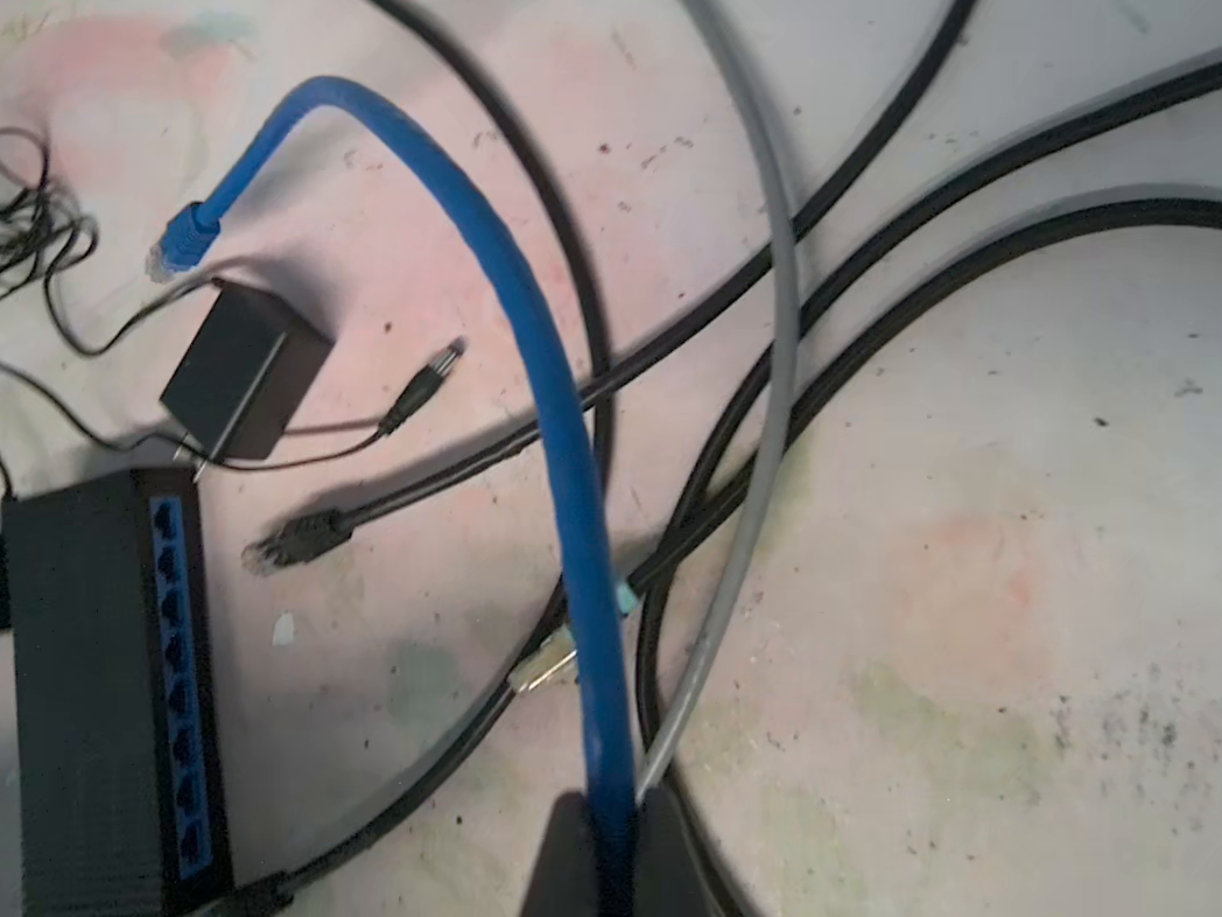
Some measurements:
Sorting the image centre and the switch by x ascending, which comes first, the centre or the object?
Answer: The object.
If the image were mirrored left to right before planning, on which side, left or right, would the switch appear?
Answer: Right.
A caption banner slides in from one edge of the photo. From which edge, bottom or top, must it come to cover the black power adapter before the switch?
Answer: Top.
